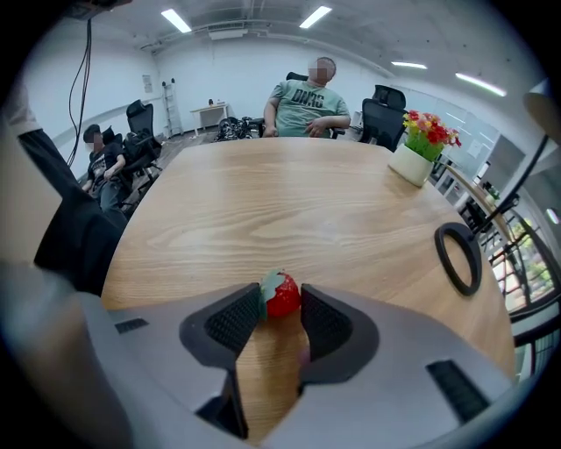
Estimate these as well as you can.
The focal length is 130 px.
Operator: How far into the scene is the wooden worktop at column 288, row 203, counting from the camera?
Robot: 7.3 inches
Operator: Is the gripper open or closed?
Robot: Partly open, around a small object
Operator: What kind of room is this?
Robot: An office-like room
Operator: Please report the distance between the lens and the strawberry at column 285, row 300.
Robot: 3.9 inches
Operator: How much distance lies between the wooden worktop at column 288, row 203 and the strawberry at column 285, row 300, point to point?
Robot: 5.0 inches
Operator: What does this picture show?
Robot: A gripper's two jaws are around a small red object with a green top at a table, with a flowerpot, a black ring and a seated person in a green T-shirt beyond it.
